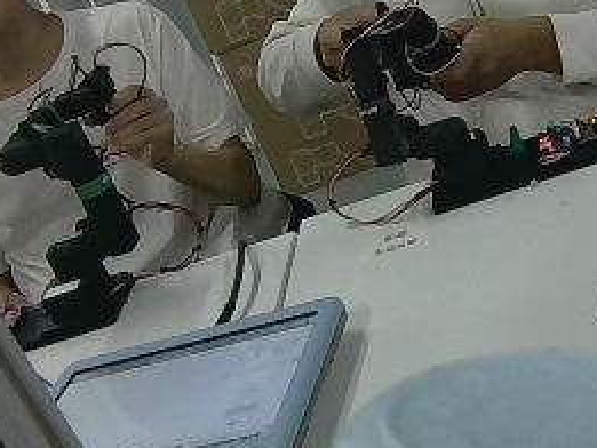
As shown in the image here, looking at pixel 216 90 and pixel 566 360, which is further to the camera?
pixel 216 90

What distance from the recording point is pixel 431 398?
0.459 feet

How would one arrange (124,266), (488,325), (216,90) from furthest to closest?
(216,90)
(124,266)
(488,325)

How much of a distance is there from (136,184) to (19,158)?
31.9 cm

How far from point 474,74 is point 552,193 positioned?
0.292m

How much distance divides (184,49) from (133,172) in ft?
0.703

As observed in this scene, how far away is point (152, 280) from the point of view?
1226 mm

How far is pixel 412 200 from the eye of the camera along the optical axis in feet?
3.707

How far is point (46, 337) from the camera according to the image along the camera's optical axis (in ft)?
3.927

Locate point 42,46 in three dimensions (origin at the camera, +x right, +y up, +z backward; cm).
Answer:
(-32.8, 23.1, -143.7)

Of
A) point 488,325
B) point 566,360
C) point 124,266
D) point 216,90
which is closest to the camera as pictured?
point 566,360

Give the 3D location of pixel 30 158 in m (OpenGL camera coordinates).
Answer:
(-0.277, 0.070, -1.172)

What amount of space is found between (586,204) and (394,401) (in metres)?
0.885

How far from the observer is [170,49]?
5.056 feet

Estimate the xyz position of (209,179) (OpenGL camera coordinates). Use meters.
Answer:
(-0.122, 0.063, -1.515)

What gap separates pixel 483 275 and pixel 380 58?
0.290m

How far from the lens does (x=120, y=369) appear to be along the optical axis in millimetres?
1025

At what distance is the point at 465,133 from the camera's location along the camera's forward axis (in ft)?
3.540

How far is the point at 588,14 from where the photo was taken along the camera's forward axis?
4.194 feet

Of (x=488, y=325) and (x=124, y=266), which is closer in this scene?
(x=488, y=325)

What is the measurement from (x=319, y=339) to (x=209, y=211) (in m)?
0.676

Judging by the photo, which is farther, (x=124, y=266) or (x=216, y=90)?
(x=216, y=90)

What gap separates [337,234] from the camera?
1.141 meters
